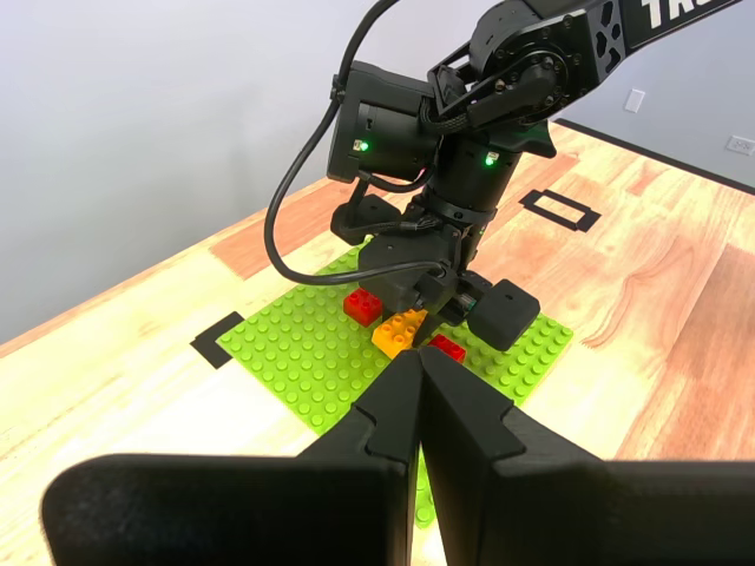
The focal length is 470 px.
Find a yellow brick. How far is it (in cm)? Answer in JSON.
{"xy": [392, 336], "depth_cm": 43.5}
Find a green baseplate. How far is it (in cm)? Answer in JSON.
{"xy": [310, 354], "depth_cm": 44.1}
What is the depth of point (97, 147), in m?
0.913
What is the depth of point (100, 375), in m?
0.416
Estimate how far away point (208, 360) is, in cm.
43.2
